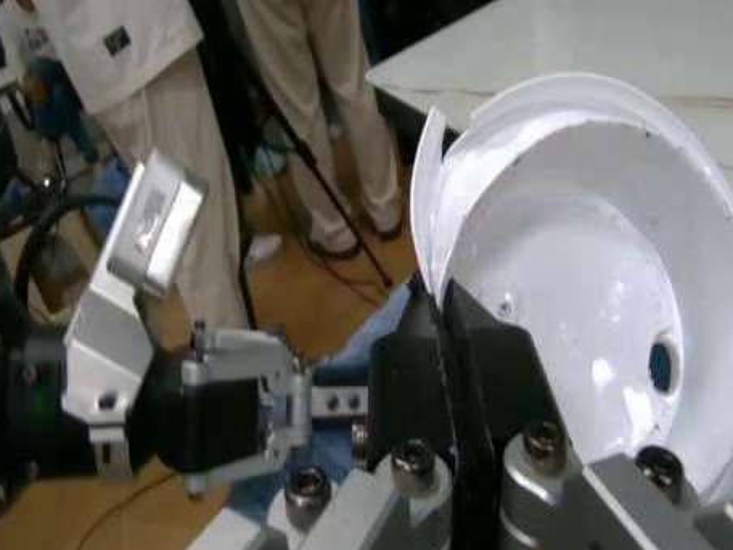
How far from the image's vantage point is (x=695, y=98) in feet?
1.548

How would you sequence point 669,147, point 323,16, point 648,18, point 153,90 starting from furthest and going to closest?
point 323,16 > point 153,90 > point 648,18 > point 669,147

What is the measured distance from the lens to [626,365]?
158 mm

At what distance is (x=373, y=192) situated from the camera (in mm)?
1924

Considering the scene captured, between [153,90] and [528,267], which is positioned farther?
[153,90]

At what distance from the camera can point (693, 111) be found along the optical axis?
455mm

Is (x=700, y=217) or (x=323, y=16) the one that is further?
(x=323, y=16)

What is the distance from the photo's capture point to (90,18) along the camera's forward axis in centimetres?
105.9

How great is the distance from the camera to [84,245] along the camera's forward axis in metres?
2.237

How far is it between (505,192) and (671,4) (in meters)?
0.627

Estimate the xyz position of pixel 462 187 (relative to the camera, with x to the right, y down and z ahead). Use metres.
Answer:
(0.029, -0.020, 0.158)

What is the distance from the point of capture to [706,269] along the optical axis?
153mm

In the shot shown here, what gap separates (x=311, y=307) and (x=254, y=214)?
0.686m

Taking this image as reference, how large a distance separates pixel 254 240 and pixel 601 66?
1.850 m

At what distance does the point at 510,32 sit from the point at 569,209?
65.6 centimetres

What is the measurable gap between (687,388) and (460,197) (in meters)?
0.081

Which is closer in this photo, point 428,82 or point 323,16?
point 428,82

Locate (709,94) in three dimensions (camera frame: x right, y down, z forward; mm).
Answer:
(317, -125, 471)

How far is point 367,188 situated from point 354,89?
0.960 feet

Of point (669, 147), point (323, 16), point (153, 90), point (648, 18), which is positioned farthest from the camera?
point (323, 16)

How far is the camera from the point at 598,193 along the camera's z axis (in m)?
0.166

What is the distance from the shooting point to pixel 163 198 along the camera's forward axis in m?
0.214

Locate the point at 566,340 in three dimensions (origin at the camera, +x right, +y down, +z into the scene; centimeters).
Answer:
(6.4, 1.5, 16.2)
